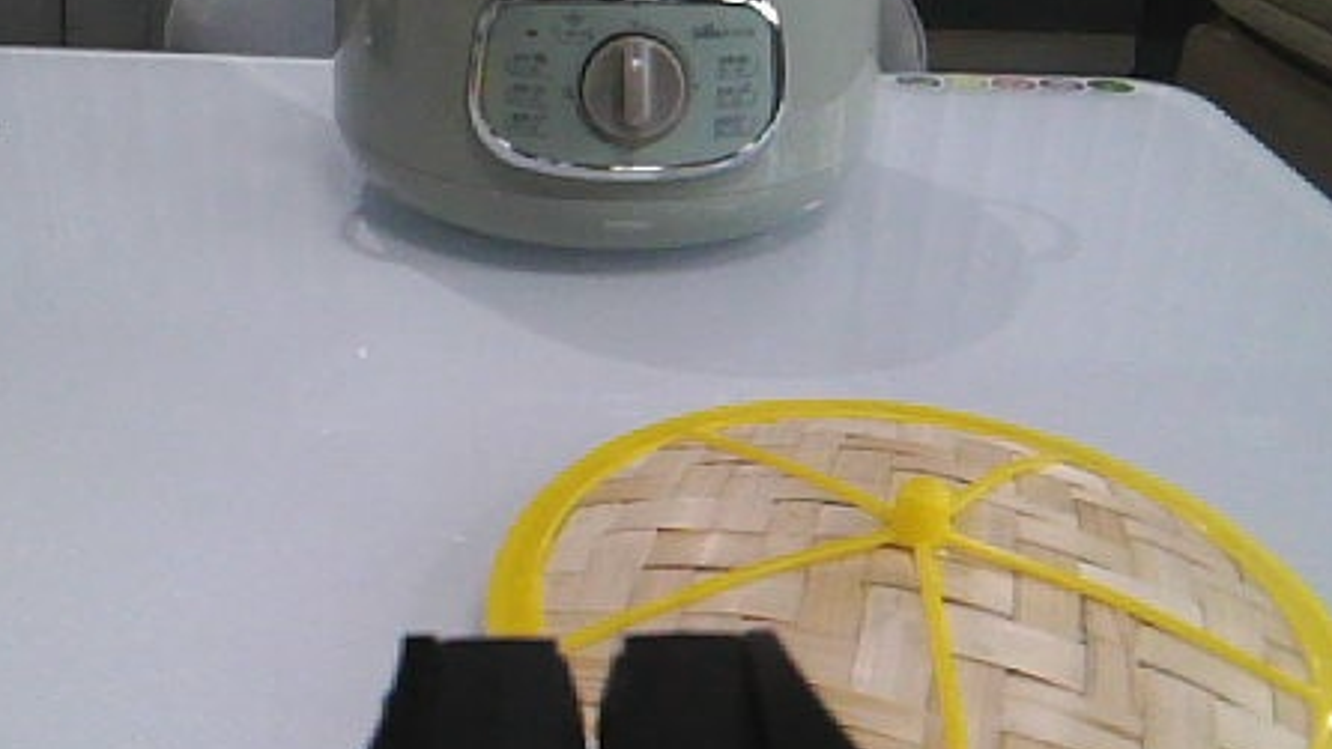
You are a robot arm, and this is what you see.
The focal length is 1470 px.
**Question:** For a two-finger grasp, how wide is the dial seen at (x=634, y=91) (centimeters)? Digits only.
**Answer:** 4

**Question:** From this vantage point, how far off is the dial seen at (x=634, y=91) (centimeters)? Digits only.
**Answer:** 55

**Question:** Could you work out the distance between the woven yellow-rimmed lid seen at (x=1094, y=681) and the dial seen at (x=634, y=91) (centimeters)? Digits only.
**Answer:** 29

